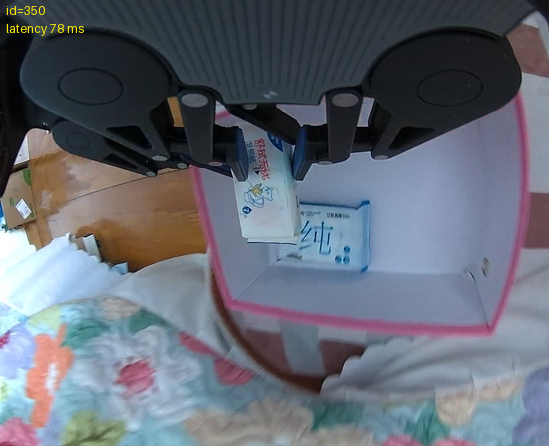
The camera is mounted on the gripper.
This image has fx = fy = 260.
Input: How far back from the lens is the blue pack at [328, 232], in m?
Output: roughly 0.291 meters
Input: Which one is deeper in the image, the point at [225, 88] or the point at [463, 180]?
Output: the point at [463, 180]
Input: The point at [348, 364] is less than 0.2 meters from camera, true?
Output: no
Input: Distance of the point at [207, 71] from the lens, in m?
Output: roughly 0.049 meters
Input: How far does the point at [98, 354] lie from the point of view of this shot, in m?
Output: roughly 0.212 meters
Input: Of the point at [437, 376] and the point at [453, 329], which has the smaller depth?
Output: the point at [453, 329]
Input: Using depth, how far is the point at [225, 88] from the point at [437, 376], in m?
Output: roughly 0.319 meters
